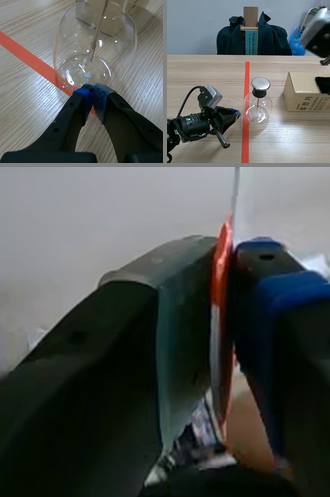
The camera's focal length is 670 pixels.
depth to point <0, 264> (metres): 2.23
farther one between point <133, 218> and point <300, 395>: point <133, 218>
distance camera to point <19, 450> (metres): 0.07
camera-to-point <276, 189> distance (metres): 2.28
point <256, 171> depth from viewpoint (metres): 2.10
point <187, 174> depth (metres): 1.99
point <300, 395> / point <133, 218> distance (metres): 2.12
